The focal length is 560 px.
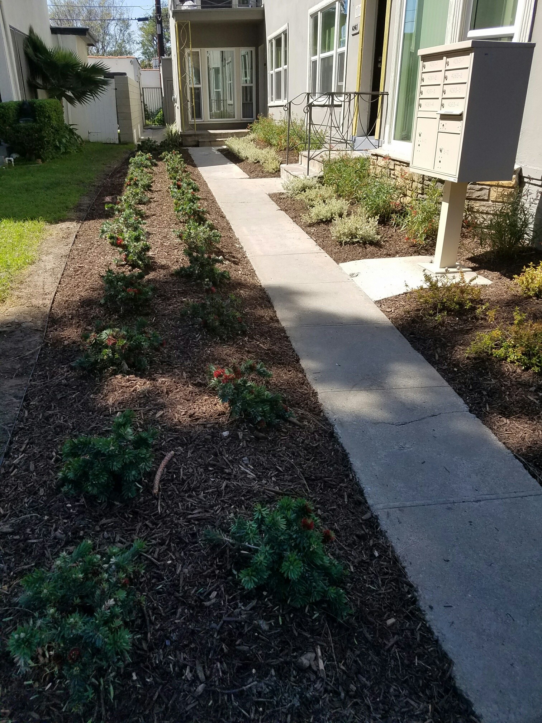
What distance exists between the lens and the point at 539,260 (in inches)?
208

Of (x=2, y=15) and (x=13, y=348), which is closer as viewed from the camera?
(x=13, y=348)

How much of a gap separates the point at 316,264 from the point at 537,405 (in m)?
3.25

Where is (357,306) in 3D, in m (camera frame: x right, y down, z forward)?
(0.77, -0.49, 4.98)

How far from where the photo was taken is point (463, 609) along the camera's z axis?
207 centimetres

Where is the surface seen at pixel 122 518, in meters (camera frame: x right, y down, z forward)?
(-0.64, 0.67, 2.39)

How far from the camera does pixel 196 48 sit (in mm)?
19562

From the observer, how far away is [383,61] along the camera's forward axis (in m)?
8.38

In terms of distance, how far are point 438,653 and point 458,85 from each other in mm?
4545

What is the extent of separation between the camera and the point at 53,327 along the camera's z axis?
4.32 m

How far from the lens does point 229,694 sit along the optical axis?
1.77 m

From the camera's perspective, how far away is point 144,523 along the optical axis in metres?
2.38

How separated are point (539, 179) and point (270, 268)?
8.97 feet

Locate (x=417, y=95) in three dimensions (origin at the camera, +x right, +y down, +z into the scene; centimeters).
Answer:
(149, -270, 567)

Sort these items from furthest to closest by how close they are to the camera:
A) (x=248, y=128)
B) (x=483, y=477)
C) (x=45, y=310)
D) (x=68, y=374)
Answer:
(x=248, y=128)
(x=45, y=310)
(x=68, y=374)
(x=483, y=477)

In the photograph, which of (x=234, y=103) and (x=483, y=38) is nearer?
(x=483, y=38)

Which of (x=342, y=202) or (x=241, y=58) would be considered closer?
(x=342, y=202)

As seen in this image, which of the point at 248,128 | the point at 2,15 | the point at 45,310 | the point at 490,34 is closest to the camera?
the point at 45,310

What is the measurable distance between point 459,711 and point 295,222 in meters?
6.83

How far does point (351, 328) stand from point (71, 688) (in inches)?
132

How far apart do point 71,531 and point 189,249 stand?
3.96 meters

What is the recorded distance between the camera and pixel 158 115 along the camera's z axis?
1435 inches

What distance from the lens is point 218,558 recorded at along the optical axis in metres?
2.21
